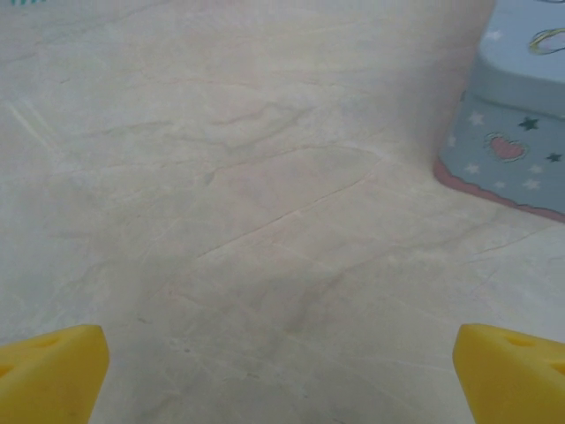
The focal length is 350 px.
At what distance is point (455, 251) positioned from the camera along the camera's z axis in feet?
0.553

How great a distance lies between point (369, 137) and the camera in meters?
0.215

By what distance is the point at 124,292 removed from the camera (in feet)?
0.575

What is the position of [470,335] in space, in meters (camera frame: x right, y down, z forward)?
(0.049, 0.031, 0.086)

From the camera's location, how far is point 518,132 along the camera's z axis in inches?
5.65

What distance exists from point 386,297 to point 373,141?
0.098 m

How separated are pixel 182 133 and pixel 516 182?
0.196 m

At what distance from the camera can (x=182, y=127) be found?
0.783 ft

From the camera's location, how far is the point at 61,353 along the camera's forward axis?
0.247ft

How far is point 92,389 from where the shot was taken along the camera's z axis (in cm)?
8.7

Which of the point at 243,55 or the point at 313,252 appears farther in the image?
the point at 243,55

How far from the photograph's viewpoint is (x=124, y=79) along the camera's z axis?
0.278m

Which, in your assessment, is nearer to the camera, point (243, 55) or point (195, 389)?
point (195, 389)

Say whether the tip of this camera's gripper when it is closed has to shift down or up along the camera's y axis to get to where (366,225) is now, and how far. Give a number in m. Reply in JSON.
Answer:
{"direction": "up", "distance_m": 0.029}

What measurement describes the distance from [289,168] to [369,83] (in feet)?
0.305

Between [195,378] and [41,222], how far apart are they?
0.138 metres

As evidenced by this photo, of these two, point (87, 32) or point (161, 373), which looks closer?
point (161, 373)

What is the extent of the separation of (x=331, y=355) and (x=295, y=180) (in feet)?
0.320

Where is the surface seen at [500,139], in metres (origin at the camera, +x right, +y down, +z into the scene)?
(0.098, -0.032, 0.150)

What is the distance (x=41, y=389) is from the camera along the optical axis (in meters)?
0.069

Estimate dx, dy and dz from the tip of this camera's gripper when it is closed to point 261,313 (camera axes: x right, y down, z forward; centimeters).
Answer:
(-0.8, 1.2, 6.9)

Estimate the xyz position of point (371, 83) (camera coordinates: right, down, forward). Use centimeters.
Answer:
(6.6, -9.1, 24.3)

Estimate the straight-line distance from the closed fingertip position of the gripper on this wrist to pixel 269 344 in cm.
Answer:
6.6

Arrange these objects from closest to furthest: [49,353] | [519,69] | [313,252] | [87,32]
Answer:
[49,353] < [519,69] < [313,252] < [87,32]

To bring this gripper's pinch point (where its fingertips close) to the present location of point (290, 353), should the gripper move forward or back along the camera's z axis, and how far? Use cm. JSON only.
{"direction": "forward", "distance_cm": 5.8}

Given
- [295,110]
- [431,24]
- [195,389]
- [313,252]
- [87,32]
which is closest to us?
[195,389]

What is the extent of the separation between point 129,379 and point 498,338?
5.70 inches
